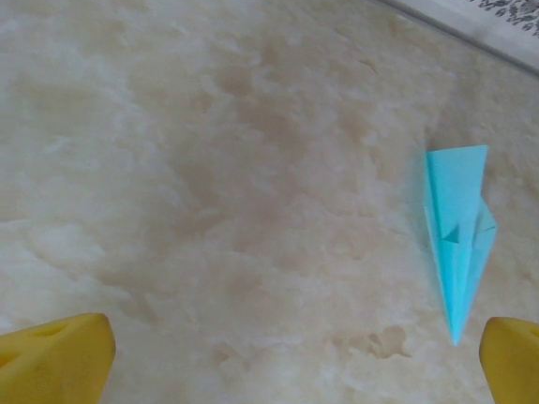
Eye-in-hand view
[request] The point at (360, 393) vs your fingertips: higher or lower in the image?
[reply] In the image, the point at (360, 393) appears lower than the fingertips.
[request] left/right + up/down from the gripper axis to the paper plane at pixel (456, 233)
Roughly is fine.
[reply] It's 16 cm to the right and 12 cm down.
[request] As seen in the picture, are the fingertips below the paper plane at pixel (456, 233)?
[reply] Yes.
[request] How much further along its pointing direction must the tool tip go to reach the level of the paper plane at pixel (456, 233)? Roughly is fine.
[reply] The paper plane at pixel (456, 233): 24 cm.
